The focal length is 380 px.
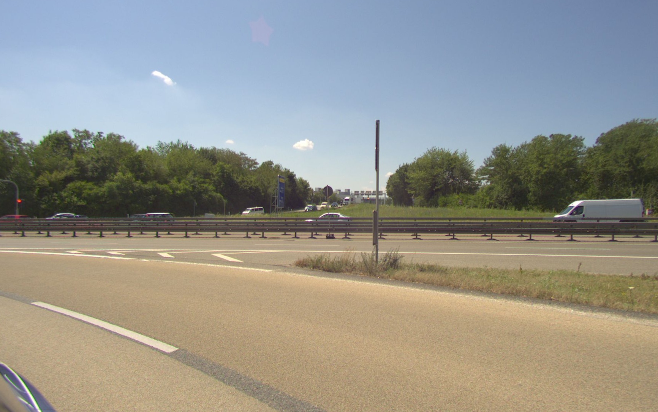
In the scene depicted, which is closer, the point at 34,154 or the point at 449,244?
the point at 449,244

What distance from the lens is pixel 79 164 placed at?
69.4 metres

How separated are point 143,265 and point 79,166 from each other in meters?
72.3

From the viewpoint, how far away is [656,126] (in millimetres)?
62873

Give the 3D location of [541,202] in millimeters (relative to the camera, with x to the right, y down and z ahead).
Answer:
(35580, -525, 63230)

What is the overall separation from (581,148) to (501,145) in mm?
13581

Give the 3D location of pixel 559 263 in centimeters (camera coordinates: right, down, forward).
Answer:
(602, 145, 992)

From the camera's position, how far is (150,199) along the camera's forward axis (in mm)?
70306

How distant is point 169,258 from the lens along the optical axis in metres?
11.3

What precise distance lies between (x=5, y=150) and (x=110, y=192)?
1622 cm

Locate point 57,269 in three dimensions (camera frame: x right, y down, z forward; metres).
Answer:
(-6.63, 1.51, 9.28)

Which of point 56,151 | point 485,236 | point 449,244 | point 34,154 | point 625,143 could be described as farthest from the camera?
point 56,151

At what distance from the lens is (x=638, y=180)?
55616 millimetres

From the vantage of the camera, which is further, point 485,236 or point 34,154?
point 34,154

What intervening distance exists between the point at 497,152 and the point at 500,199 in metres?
8.61

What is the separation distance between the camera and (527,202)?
65.7 m

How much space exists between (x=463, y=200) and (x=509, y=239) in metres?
60.8

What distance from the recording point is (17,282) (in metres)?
7.64

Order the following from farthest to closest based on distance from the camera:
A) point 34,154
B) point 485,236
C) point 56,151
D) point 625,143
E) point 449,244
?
point 56,151 → point 34,154 → point 625,143 → point 485,236 → point 449,244

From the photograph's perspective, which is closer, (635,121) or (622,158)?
(622,158)

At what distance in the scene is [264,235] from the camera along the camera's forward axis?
23.6 metres

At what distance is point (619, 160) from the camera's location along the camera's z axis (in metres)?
57.7

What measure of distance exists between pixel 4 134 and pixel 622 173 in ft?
327
